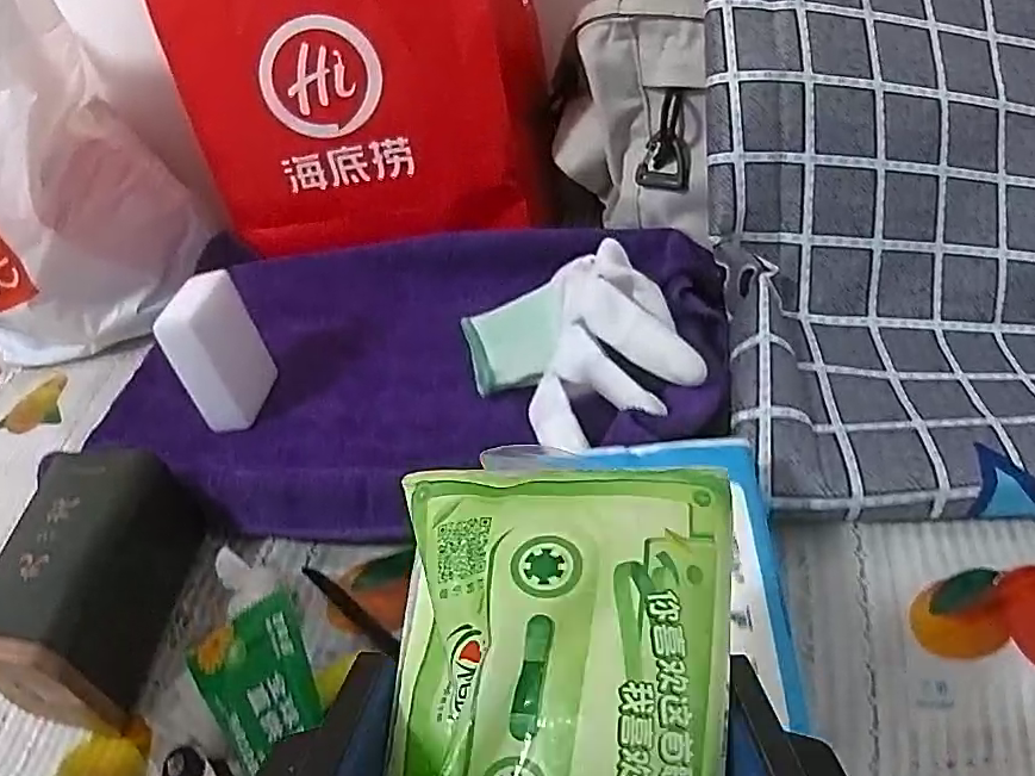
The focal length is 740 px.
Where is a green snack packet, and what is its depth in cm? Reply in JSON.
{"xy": [553, 774], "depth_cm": 9.5}
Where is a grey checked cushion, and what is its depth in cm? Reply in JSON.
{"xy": [924, 149], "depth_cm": 32.1}
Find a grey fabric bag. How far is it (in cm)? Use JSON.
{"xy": [633, 79], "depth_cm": 39.1}
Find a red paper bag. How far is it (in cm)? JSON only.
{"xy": [355, 53], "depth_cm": 37.4}
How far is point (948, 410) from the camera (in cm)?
30.7
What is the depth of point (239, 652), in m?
0.25
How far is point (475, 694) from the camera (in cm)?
10.2
